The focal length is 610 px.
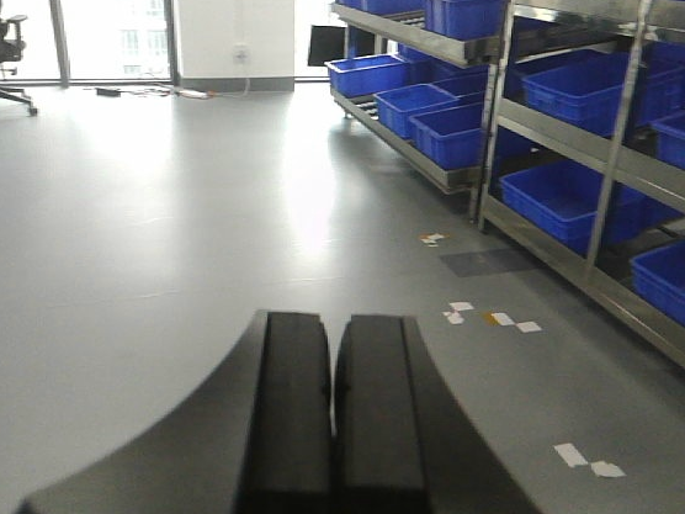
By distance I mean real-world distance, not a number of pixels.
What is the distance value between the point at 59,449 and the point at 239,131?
8.642 ft

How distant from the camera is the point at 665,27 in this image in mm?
1509

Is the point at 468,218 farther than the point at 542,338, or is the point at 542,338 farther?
the point at 468,218

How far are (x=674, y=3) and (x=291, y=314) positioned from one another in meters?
1.691

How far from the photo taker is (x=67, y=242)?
7.453 ft

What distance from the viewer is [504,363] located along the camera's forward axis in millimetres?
1767

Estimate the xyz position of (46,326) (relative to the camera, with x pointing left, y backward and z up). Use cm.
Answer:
(87.3, -178.7, -20.3)

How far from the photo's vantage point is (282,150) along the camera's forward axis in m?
3.394

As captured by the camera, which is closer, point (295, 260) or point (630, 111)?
point (630, 111)

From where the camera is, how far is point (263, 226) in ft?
8.182

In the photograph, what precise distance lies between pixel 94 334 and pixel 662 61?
194.3 centimetres

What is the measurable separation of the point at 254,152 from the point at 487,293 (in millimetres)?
1740

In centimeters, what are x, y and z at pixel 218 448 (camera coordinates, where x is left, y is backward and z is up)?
(1.5, -7.5, -2.3)

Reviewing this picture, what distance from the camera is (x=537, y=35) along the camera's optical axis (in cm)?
230.3

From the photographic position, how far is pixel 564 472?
1.425 meters

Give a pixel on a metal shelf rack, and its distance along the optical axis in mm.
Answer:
(612, 160), 1801 mm

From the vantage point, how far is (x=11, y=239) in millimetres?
2268

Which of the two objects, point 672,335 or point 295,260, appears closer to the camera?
point 672,335
